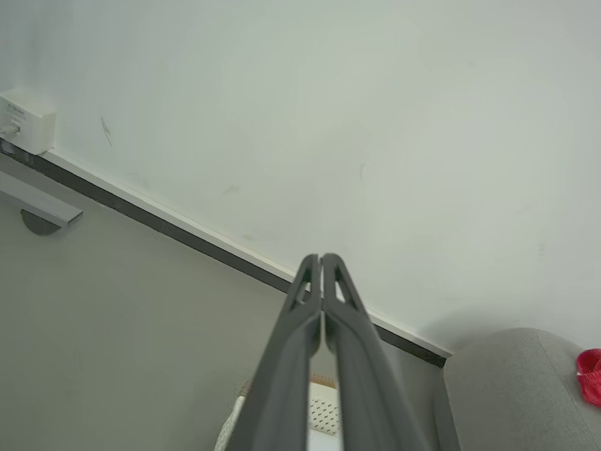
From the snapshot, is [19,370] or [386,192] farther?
[386,192]

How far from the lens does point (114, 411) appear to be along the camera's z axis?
43.3cm

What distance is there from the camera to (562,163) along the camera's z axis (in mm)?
523

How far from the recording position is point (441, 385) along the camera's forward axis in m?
0.666

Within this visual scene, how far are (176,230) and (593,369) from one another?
34.23 inches

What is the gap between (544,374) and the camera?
49.5 centimetres

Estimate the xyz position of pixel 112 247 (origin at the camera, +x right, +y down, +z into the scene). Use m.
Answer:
(-0.385, 0.045, 0.631)

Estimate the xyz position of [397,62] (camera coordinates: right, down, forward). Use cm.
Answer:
(15.4, -26.0, 48.6)

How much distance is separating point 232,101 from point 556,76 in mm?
533

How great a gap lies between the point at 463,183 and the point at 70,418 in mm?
737

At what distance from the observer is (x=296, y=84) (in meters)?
0.523

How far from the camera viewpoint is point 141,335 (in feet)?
1.741

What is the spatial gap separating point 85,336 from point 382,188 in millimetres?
577

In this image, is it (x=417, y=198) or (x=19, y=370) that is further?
(x=417, y=198)

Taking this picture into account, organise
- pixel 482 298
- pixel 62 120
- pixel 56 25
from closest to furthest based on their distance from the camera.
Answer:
pixel 56 25
pixel 62 120
pixel 482 298

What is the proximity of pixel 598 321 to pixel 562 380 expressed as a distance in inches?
14.34

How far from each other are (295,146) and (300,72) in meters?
0.125

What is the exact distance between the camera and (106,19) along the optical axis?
0.508 metres

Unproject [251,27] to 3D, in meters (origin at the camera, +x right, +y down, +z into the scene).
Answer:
(-0.076, -0.311, 0.488)

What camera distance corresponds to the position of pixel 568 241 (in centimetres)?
59.8

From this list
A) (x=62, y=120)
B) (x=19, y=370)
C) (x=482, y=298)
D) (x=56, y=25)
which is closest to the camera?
(x=19, y=370)

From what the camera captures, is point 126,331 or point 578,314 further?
point 578,314

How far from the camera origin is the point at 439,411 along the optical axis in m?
0.642
